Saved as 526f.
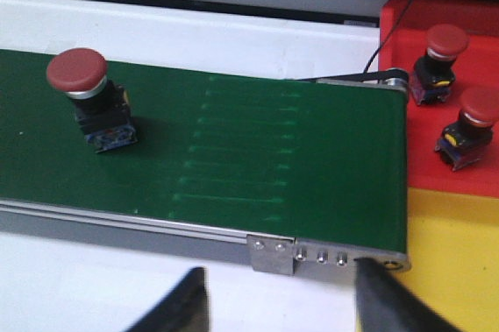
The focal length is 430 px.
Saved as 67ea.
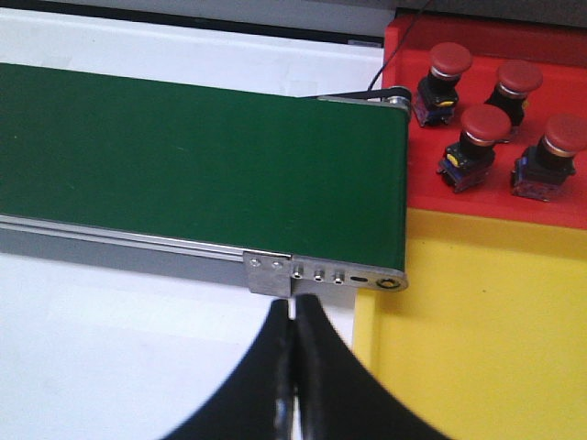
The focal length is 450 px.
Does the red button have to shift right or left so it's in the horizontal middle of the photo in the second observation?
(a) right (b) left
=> (b)
